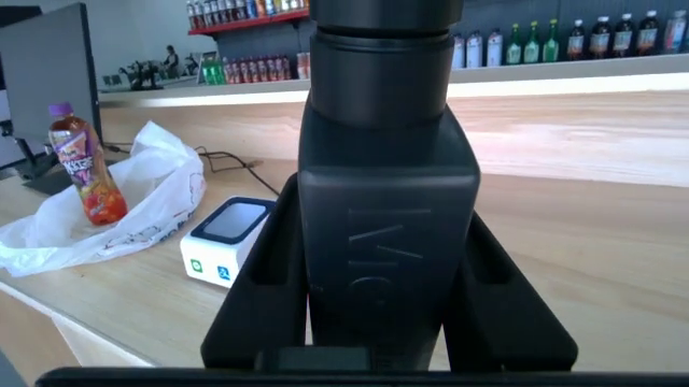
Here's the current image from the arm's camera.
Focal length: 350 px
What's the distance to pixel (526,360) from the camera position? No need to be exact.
Close to 6 cm.

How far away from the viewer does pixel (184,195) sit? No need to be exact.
Approximately 59 cm.

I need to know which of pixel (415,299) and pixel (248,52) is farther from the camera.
Pixel (248,52) is the more distant one.

